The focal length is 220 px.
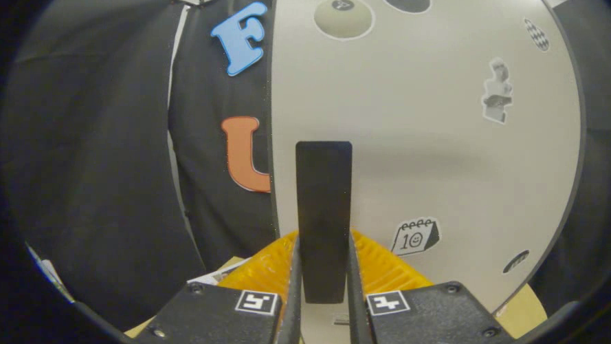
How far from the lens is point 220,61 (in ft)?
2.67

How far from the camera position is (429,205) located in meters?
0.16

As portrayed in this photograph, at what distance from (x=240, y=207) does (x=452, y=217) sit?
2.670 feet

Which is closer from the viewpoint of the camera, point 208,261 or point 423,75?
point 423,75

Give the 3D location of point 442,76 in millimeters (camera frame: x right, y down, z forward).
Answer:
(112, -87, 140)

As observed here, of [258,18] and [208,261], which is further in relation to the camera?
[208,261]

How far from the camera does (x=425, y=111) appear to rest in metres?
0.15

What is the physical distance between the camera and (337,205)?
0.13 meters

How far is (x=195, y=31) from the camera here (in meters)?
0.80

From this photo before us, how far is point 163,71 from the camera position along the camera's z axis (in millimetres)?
779

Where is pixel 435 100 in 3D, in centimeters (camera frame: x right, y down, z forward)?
(10.3, -6.3, 14.5)

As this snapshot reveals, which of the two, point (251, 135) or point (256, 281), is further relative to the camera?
point (251, 135)

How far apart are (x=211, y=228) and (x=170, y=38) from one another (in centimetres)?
108.3

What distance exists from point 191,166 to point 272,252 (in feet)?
3.11

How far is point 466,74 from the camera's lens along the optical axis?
13.6cm

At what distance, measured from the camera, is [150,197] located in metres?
0.79

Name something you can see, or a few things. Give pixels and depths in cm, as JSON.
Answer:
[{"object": "white shoe cabinet door", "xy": [426, 123], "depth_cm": 14.9}]

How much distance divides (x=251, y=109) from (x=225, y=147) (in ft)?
0.68
